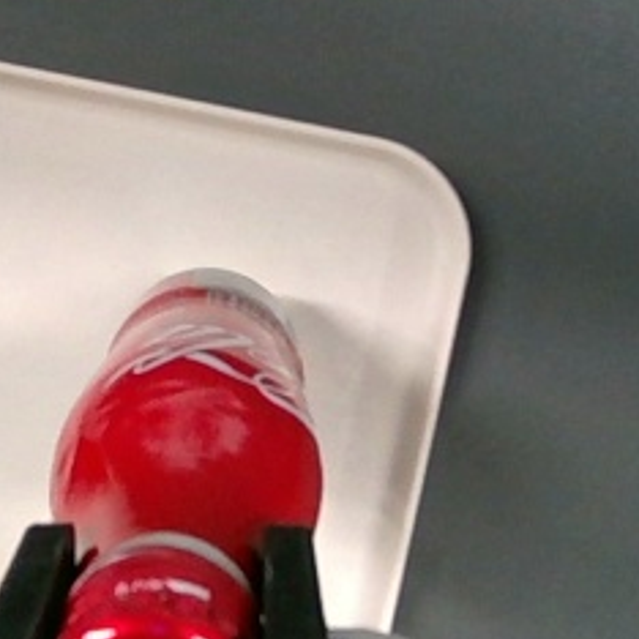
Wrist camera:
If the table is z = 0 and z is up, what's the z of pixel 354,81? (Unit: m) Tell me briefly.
Relative to the table, the height of pixel 354,81 is 0.000 meters.

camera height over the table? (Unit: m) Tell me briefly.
The lens's height over the table is 0.339 meters.

